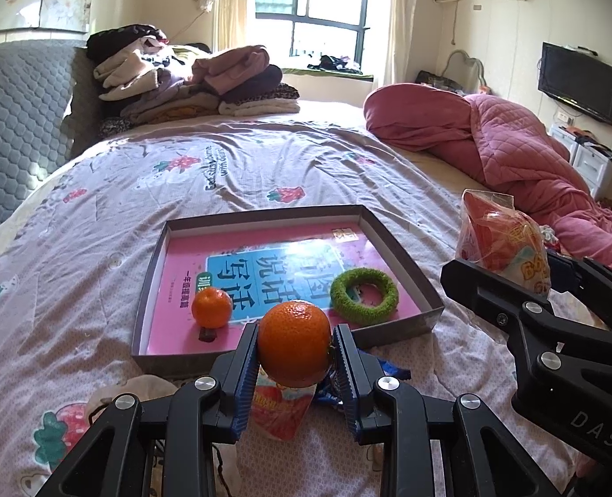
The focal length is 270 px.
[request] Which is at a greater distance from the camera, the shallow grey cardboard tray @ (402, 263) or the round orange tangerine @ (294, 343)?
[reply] the shallow grey cardboard tray
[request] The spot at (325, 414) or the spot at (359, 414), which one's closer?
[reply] the spot at (359, 414)
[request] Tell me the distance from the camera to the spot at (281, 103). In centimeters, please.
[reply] 116.1 centimeters
